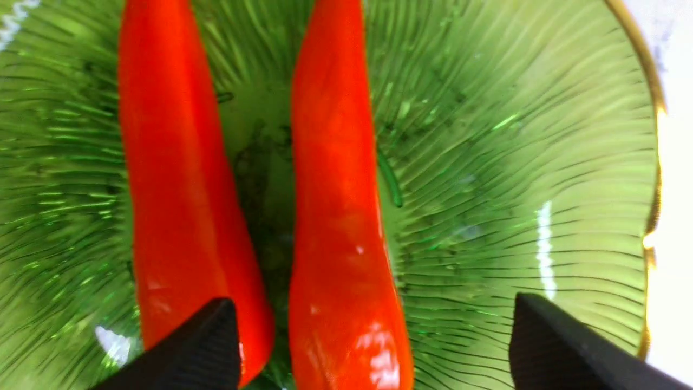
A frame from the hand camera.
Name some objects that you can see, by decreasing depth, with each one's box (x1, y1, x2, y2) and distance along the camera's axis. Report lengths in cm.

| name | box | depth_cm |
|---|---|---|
| green glass bowl | [0, 0, 664, 390] | 16.8 |
| red chili pepper | [119, 0, 274, 384] | 14.9 |
| red chili pepper | [289, 0, 413, 390] | 14.6 |

